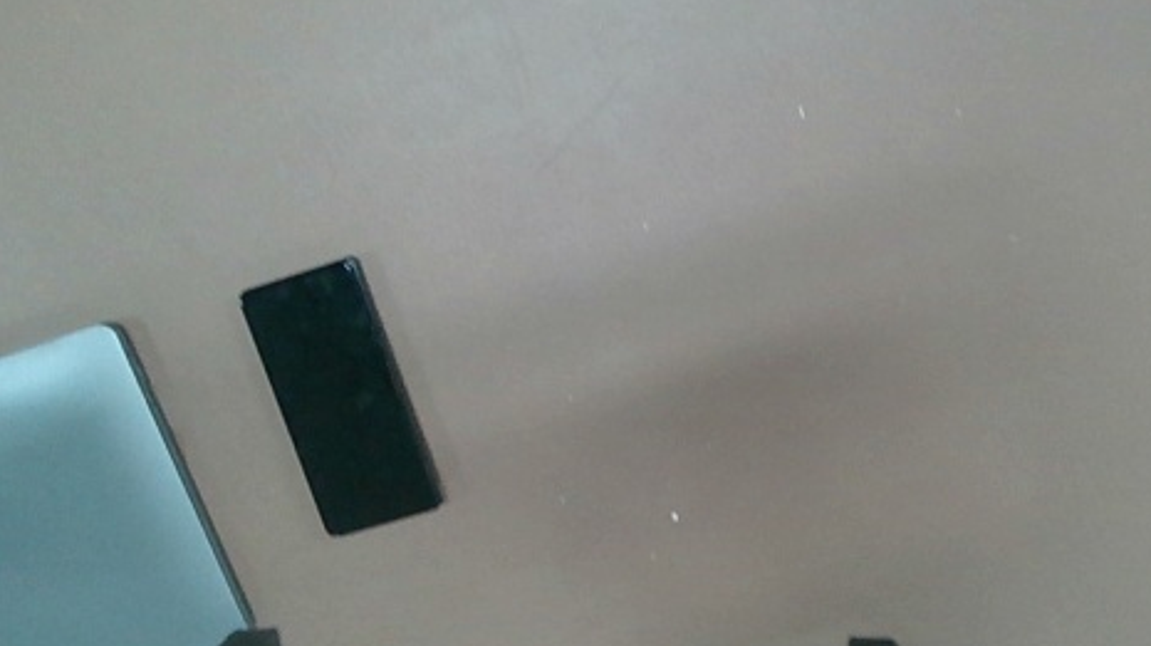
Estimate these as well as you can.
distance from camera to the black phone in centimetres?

55.0cm

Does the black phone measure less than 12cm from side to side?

yes

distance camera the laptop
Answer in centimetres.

57.1cm

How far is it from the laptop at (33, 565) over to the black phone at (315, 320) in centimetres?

23.2cm

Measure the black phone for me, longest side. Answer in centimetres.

15.5cm

